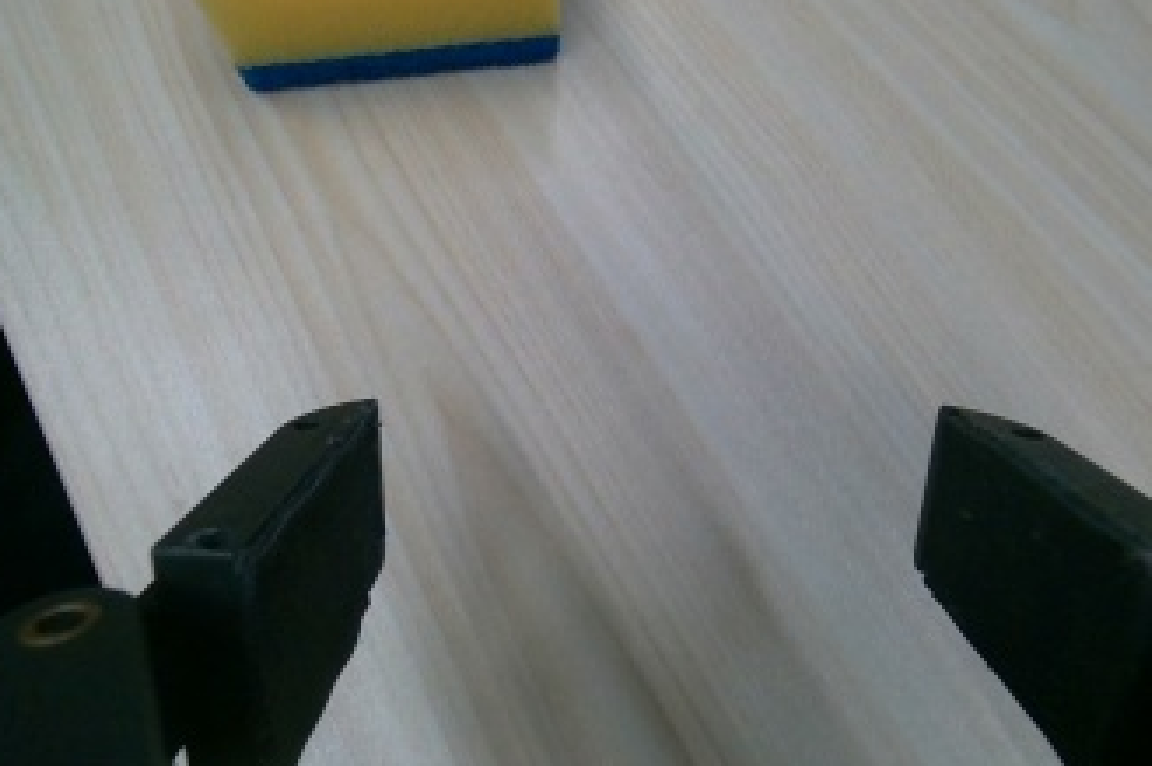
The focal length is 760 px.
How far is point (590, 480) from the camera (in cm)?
14.2
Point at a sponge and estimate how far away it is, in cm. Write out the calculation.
Location: (316, 26)
Edge pixels: (218, 29), (558, 29)
Size in the image = 558 − 218 = 340 px
Physical size ≈ 6.6 cm
Distance from the camera = focal length × physical size / size in the image = 760 × 6.6 / 340 = 14.8 cm
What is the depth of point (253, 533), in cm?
6.5
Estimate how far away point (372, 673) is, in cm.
13.1
